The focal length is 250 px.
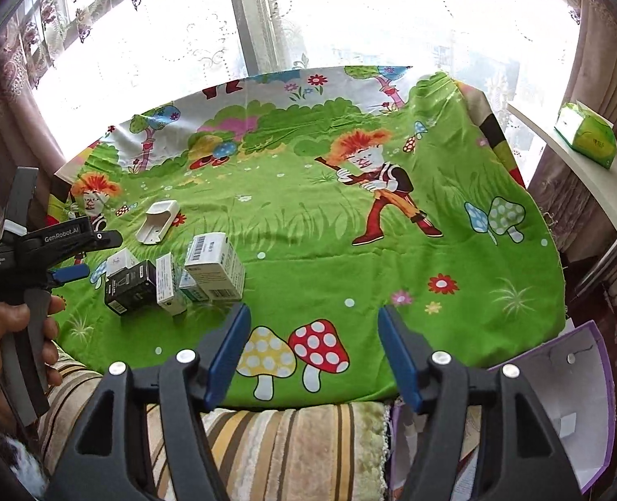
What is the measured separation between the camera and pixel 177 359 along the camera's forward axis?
2.81 inches

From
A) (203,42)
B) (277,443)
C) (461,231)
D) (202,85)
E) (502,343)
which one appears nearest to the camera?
(277,443)

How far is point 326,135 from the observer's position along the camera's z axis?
1.483 feet

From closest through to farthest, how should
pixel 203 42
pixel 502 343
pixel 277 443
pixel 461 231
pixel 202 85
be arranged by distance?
pixel 277 443 → pixel 502 343 → pixel 461 231 → pixel 203 42 → pixel 202 85

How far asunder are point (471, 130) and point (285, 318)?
0.354 m

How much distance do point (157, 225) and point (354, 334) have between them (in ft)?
1.179

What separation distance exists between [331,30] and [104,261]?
683 millimetres

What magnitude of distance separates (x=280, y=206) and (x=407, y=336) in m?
0.303

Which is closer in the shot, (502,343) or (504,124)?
(502,343)

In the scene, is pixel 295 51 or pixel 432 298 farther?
pixel 295 51

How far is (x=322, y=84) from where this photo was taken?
0.484m

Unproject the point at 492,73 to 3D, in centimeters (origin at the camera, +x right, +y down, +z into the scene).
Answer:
(47.8, -45.7, 40.2)

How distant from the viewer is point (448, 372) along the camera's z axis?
64 mm

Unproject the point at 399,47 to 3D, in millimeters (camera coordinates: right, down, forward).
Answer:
(215, -484, 431)

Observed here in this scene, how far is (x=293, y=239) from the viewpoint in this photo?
12.54 inches

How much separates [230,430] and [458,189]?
0.368 metres

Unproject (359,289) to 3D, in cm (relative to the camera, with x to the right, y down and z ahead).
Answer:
(5.4, 4.2, 26.3)

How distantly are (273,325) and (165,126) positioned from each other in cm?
55.7

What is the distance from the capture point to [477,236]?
25.1 cm

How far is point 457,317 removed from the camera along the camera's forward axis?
0.706 feet

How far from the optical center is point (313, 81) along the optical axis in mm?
487

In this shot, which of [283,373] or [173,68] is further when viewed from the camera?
[173,68]

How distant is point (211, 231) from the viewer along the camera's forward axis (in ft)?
1.158
